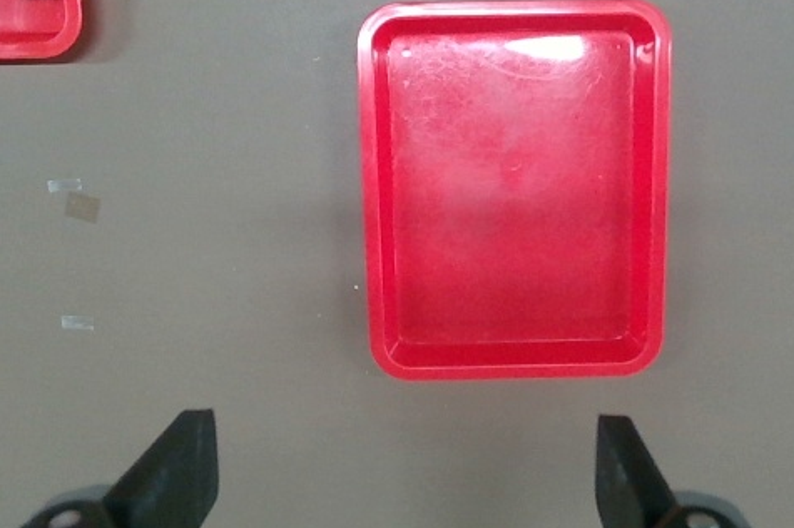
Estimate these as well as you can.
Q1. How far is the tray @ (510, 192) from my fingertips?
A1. 43.4 cm

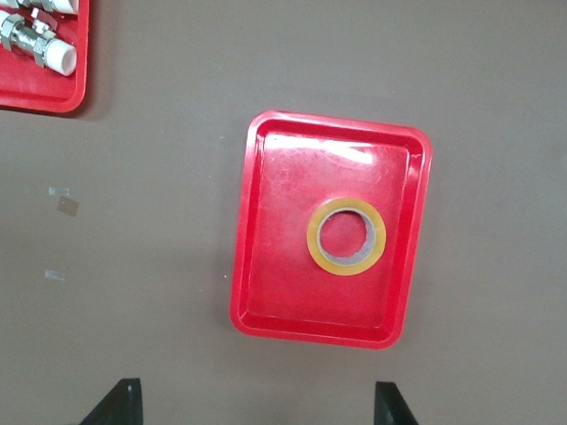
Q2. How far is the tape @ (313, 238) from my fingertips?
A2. 41.1 cm

